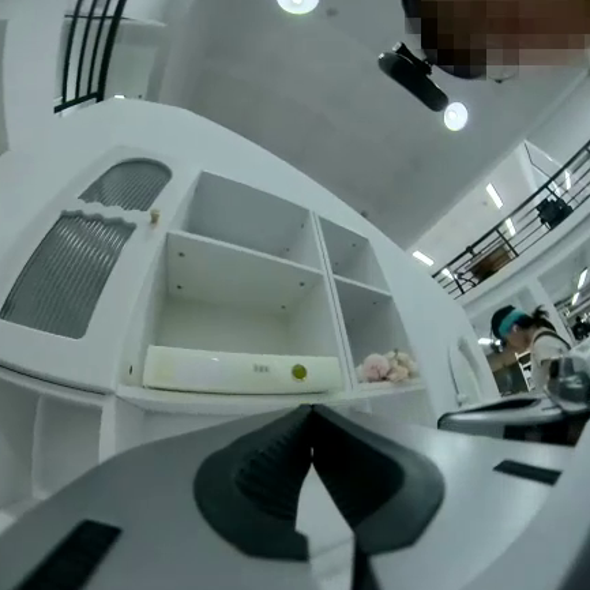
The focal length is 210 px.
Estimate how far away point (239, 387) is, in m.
0.283
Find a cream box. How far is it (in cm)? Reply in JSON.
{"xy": [239, 369], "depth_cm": 28.9}
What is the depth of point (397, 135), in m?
2.785
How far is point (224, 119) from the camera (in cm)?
252.4
